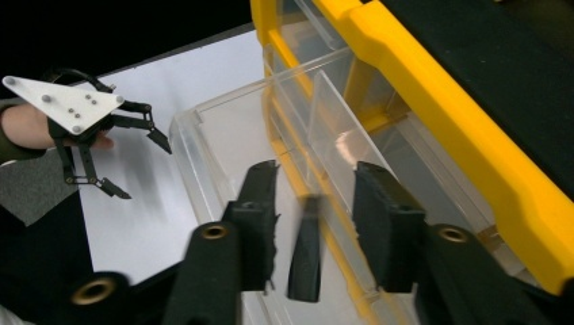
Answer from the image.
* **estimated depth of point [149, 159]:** 45.8 centimeters
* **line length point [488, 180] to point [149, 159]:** 45.6 centimeters
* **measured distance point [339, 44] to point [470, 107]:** 8.9 centimeters
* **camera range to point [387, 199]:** 7.8 centimeters
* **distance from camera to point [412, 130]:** 22.5 centimeters
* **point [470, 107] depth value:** 10.8 centimeters
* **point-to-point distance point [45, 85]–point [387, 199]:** 34.3 centimeters
